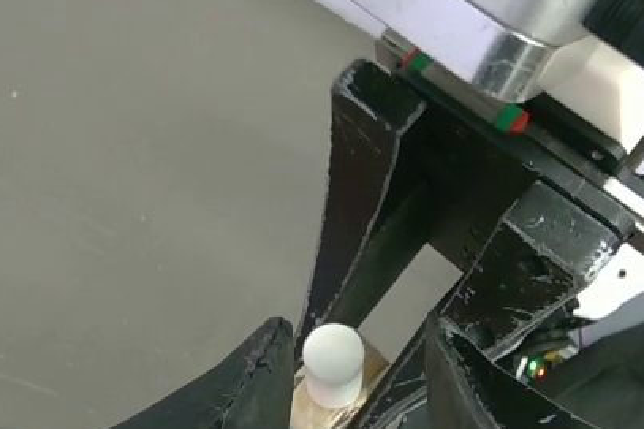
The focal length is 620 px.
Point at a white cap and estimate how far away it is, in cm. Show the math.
Pixel: (333, 350)
Edges: (306, 365), (361, 365)
Apparent size = 361 − 306 = 55 px
Actual size ≈ 1.4 cm
Depth = focal length × actual size ÷ apparent size = 620 × 1.4 ÷ 55 = 15.8 cm
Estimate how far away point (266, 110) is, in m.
0.663
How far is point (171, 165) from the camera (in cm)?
60.6
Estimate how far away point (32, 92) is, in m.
0.597
